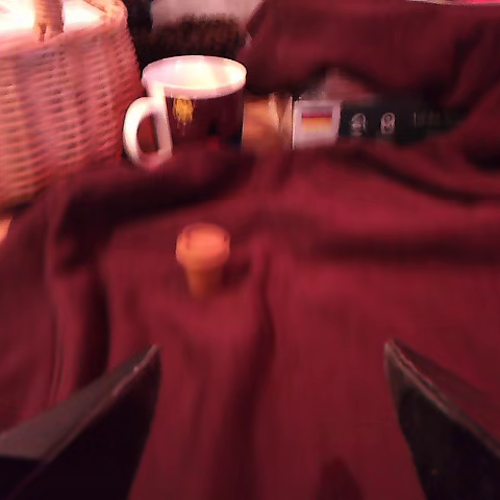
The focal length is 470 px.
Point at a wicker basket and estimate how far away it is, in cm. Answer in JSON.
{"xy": [16, 116], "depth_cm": 31.1}
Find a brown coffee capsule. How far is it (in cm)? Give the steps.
Position in the image: (200, 256)
Endpoints: (177, 261), (227, 261)
Size in the image = 227 - 177 = 50 px
Real size ≈ 2.8 cm
Depth = focal length × real size / size in the image = 470 × 2.8 / 50 = 26.3 cm
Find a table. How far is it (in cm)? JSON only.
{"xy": [354, 272], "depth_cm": 29.9}
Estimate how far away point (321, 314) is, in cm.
27.0
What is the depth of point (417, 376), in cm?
10.5
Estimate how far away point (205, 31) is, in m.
0.500
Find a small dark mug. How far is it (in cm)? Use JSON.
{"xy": [189, 104], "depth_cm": 35.1}
